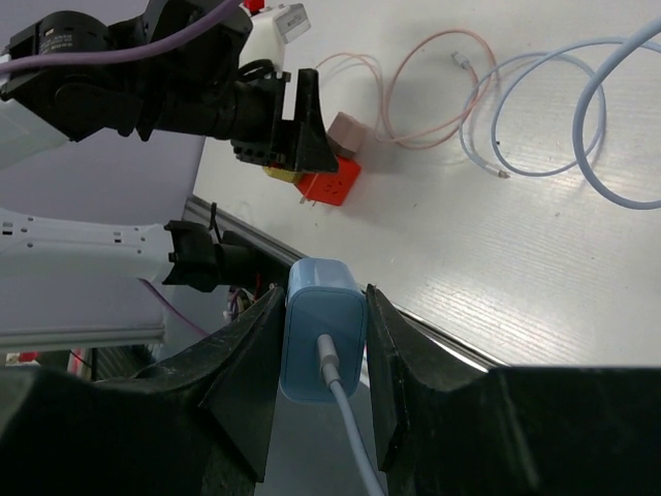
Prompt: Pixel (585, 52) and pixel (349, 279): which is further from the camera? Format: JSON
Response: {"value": "pixel (585, 52)"}

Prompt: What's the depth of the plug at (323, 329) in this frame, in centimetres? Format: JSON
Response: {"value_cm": 13.6}

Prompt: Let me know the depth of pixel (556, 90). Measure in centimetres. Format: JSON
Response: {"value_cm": 35.2}

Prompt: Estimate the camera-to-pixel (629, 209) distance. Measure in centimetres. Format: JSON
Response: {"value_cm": 30.6}

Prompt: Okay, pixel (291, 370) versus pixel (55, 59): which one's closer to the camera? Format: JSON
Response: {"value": "pixel (291, 370)"}

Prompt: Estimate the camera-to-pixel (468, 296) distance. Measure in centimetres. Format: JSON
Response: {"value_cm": 39.2}

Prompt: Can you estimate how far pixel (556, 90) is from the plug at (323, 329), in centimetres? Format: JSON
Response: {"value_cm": 33.5}

